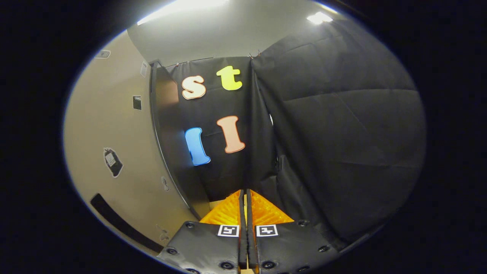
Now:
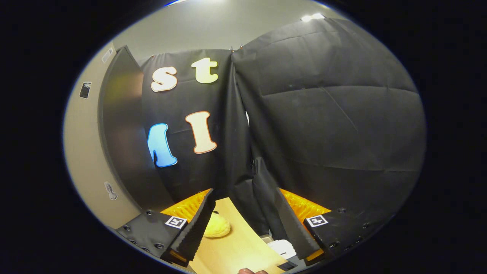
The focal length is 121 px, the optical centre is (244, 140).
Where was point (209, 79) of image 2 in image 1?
[234, 86]
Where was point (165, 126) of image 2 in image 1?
[199, 130]
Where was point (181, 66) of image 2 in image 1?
[207, 75]
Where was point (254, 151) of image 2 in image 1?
[278, 150]
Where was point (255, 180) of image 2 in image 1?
[278, 177]
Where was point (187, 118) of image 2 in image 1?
[218, 122]
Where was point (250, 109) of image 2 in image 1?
[274, 112]
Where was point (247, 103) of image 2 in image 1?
[270, 107]
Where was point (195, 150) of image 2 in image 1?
[226, 150]
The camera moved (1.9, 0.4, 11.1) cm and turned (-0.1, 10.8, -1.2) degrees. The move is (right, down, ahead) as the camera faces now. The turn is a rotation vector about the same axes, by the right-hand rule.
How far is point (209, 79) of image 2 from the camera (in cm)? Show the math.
Match in image 1: (234, 86)
Lens distortion: too large to triangulate
Depth by eye ~ 75.8 cm
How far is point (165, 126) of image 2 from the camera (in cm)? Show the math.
Match in image 1: (199, 130)
Lens distortion: too large to triangulate
Depth by eye ~ 62.2 cm
